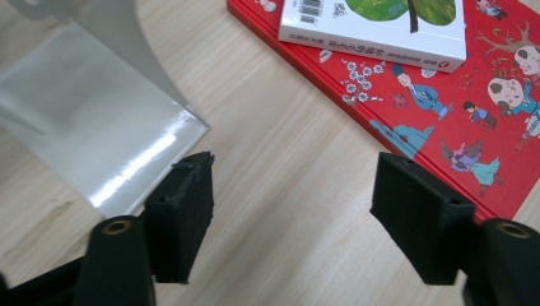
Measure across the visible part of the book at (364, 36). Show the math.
Physical size ≈ 13.0 cm
Edges: (278, 36), (464, 36)
Size in the image = 464 - 278 = 186 px
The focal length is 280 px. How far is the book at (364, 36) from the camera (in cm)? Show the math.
Depth = focal length · physical size / size in the image = 280 · 13.0 / 186 = 19.6 cm
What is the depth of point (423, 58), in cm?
19.1
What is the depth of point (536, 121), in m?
0.193
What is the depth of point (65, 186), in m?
0.174
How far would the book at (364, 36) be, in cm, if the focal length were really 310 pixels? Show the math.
Depth = focal length · physical size / size in the image = 310 · 13.0 / 186 = 21.7 cm
